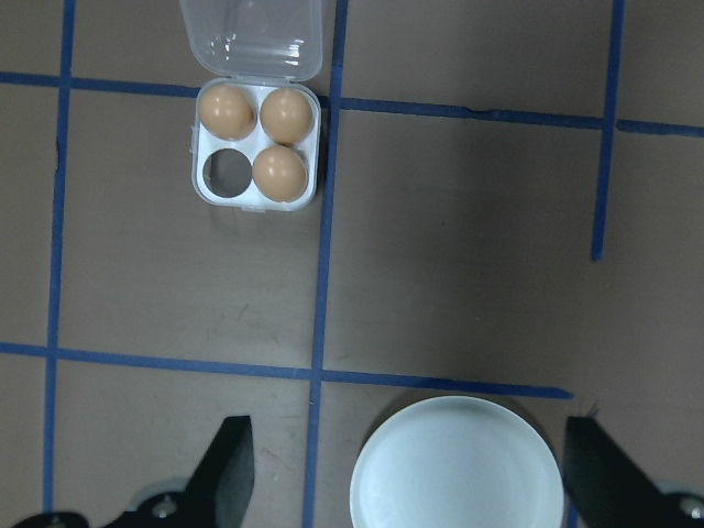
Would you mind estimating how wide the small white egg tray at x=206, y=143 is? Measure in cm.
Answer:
about 10.3 cm
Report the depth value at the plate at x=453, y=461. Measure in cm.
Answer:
about 44.2 cm
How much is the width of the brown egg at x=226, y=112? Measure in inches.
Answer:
about 1.6 in
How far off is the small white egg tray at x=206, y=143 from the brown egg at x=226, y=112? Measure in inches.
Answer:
about 1.4 in
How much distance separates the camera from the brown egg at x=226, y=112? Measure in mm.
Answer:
about 390 mm
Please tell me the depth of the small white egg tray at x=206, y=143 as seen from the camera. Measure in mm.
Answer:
about 413 mm
